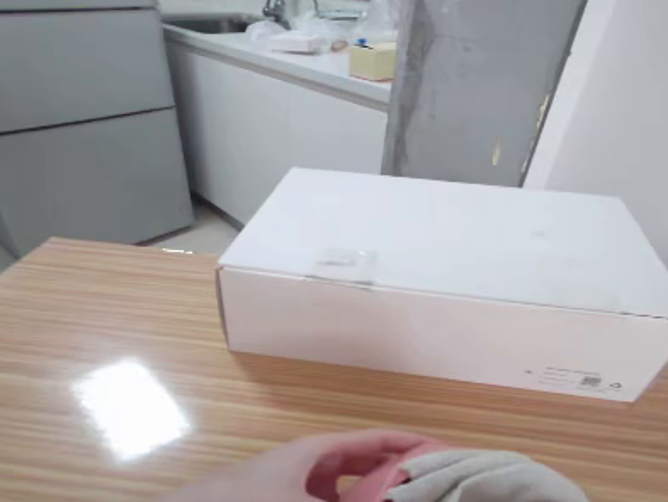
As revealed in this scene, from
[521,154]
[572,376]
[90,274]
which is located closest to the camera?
[572,376]

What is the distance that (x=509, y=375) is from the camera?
1.412 ft

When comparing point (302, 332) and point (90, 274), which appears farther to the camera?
point (90, 274)

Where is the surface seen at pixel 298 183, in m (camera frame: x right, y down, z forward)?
(-0.038, -0.096, 0.562)

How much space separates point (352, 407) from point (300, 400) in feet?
0.136

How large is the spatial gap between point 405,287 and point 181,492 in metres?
0.207

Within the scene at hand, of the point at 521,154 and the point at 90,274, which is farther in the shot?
the point at 521,154

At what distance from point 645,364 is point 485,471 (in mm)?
223

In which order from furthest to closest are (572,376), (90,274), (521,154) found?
(521,154), (90,274), (572,376)

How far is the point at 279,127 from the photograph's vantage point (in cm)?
134.6

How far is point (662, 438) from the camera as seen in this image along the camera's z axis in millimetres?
407

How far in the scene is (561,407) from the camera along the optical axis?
1.406ft

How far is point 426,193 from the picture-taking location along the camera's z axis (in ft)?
1.807

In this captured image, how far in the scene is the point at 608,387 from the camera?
1.399ft

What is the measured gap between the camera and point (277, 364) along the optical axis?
1.517 ft

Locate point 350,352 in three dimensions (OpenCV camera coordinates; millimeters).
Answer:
(14, 110, 443)

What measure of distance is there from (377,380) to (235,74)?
4.141ft

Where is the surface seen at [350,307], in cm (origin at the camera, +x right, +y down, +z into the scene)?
(1.3, 5.5, 40.0)

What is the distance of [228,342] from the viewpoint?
0.469 metres

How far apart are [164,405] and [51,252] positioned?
29.8cm

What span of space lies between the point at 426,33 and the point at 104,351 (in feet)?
2.116

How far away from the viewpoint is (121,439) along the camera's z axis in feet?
1.323

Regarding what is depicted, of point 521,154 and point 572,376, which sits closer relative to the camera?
point 572,376
